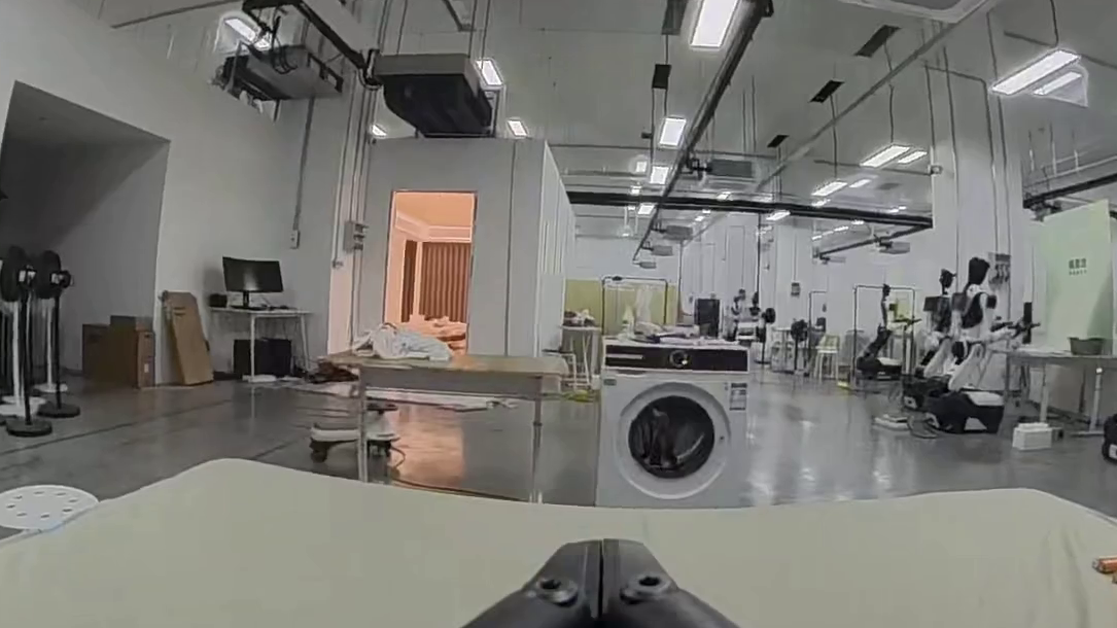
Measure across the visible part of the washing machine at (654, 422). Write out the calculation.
Physical size ≈ 59.4 cm
Opposite edges: (601, 420), (746, 426)
Apparent size = √((746 − 601)² + (426 − 420)²) = 145 px
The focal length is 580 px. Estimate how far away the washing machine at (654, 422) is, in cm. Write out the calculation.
Depth = focal length × physical size / apparent size = 580 × 59.4 / 145 = 237.6 cm
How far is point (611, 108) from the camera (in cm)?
959.0
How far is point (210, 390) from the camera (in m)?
4.703
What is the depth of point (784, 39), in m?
8.226
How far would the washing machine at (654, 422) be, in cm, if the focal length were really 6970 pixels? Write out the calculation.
Depth = focal length × physical size / apparent size = 6970 × 59.4 / 145 = 2855.3 cm
